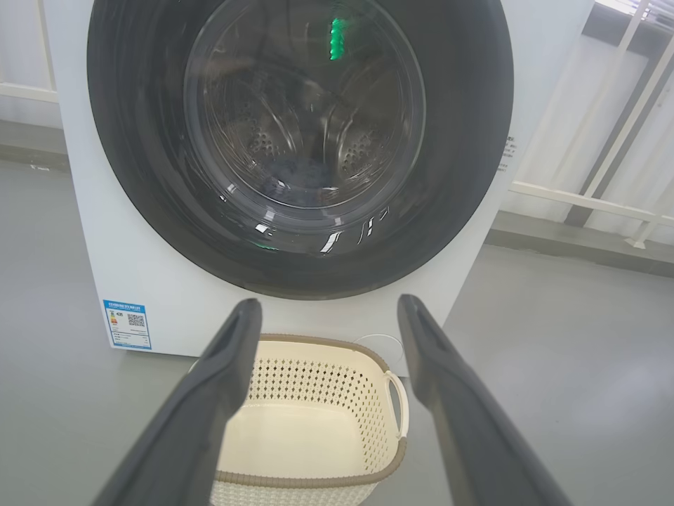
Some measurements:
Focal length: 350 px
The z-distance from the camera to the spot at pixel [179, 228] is 42.9 cm.
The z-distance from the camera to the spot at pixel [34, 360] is 56.5 cm.
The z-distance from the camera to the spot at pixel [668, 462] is 61.6 cm.
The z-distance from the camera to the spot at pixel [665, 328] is 101.8 cm.
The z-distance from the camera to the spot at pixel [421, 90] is 37.6 cm.
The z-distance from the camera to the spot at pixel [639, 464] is 60.3 cm.
